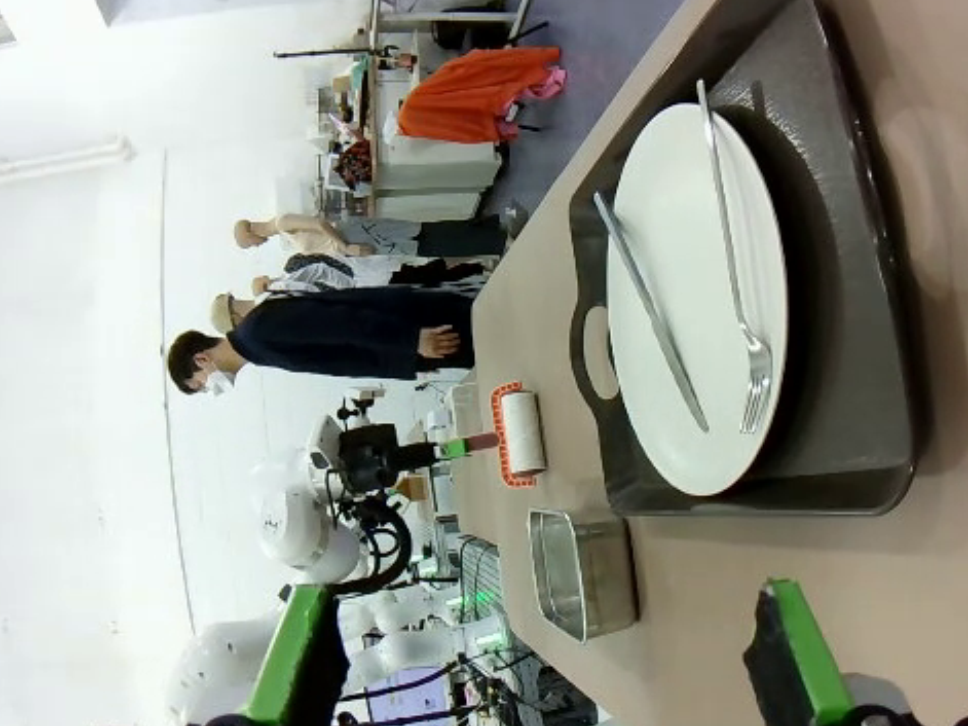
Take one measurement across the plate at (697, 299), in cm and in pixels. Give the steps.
Actual size ≈ 25.6 cm
Edges: (688, 103), (706, 493)
Apparent size = √((706 − 688)² + (493 − 103)²) = 390 px
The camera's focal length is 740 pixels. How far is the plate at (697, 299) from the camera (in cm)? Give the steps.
Depth = focal length × actual size / apparent size = 740 × 25.6 / 390 = 48.6 cm
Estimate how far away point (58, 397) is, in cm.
384.5
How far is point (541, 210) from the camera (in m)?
0.873
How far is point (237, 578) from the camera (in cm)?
426.9
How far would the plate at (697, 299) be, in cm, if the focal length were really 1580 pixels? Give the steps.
Depth = focal length × actual size / apparent size = 1580 × 25.6 / 390 = 103.7 cm
